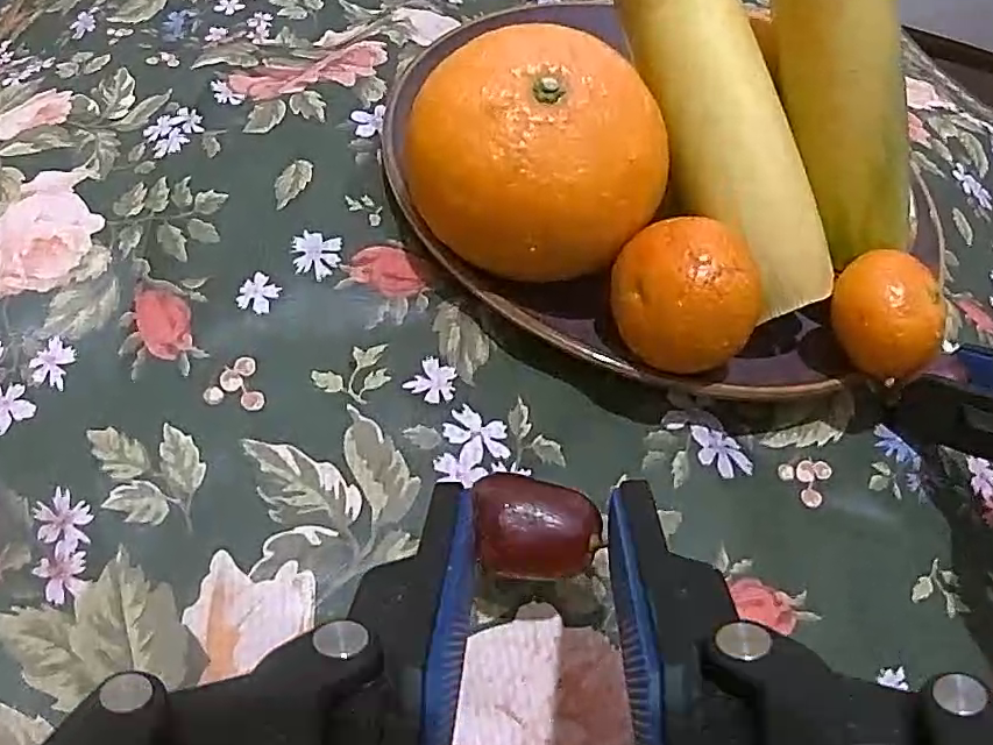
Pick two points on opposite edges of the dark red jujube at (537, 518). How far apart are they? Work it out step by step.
Actual size ≈ 1.9 cm
Opposite edges: (537, 480), (537, 580)
Size in pixels = 580 - 480 = 100 px
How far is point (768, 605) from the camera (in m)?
0.15
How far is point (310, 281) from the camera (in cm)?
17.8
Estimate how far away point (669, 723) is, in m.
0.07
